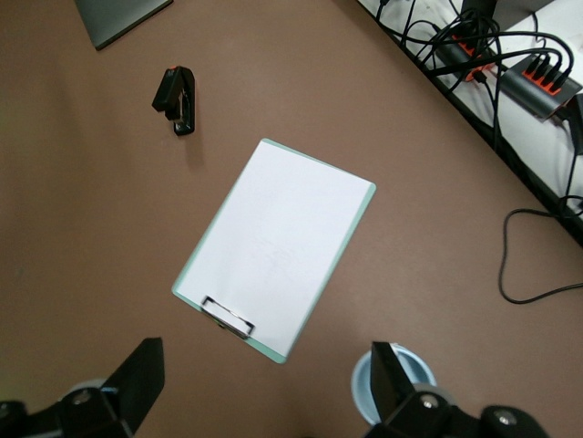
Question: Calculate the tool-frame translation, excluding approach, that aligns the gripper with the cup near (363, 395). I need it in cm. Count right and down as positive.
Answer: (+9.7, +17.7)

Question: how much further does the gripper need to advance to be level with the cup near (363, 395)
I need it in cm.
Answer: 23.4

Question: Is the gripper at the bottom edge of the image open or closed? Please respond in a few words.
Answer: It is open.

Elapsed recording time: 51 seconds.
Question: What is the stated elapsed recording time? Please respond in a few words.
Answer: 51 seconds.

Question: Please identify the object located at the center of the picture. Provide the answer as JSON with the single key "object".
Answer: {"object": "clipboard with white paper"}

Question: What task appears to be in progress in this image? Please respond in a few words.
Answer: Unclear from this view alone.

